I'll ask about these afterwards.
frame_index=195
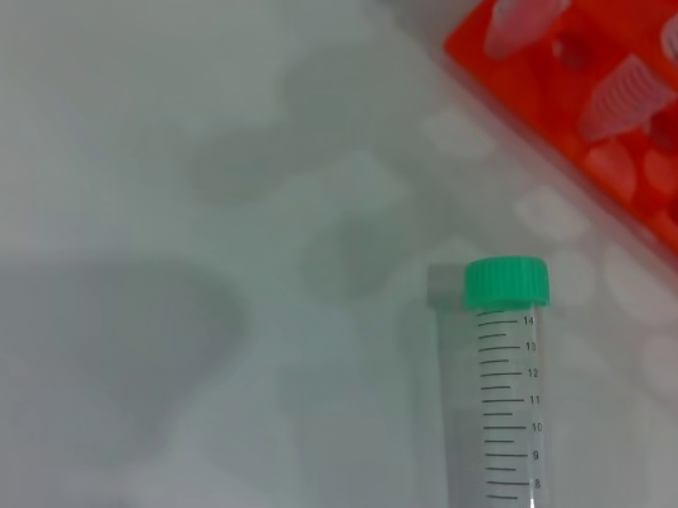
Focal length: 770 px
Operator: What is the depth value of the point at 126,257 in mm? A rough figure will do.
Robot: 188mm
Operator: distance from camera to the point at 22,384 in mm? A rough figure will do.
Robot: 175mm
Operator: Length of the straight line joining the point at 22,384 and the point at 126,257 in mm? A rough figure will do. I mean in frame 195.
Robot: 37mm
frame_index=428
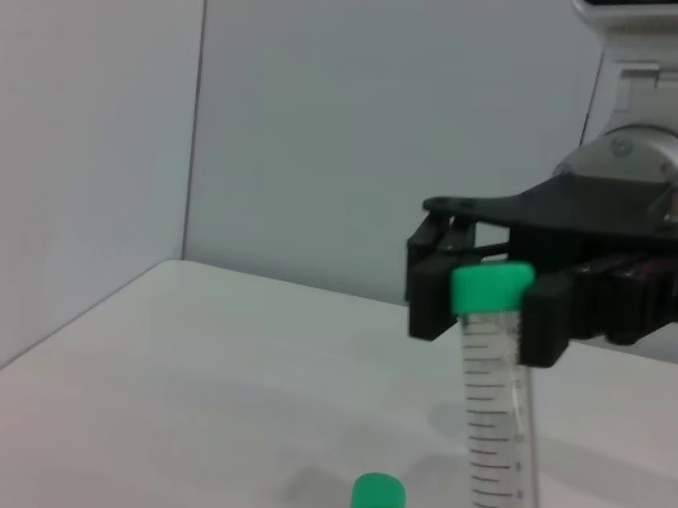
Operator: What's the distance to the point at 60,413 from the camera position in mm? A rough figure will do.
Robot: 514mm
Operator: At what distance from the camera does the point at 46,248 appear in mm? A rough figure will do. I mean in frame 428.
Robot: 581mm
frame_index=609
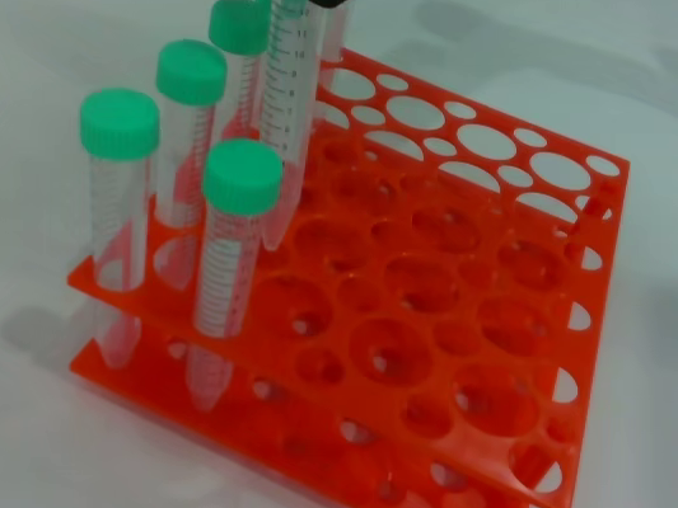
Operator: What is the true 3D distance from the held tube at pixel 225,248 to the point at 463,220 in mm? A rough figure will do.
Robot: 127mm
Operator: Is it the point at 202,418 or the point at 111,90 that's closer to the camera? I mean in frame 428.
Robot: the point at 202,418
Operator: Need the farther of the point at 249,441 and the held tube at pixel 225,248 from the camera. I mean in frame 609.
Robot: the point at 249,441
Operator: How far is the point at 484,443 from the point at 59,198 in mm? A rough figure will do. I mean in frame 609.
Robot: 213mm
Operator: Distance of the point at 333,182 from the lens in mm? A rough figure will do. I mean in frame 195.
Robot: 205mm
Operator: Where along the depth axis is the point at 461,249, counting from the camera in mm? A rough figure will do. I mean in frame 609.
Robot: 310mm
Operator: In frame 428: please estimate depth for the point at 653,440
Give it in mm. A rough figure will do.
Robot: 616mm
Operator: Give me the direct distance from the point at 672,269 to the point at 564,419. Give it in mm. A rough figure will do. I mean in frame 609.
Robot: 200mm
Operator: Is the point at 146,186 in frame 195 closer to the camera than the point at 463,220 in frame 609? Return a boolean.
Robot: true
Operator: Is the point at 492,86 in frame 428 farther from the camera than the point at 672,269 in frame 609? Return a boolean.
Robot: true
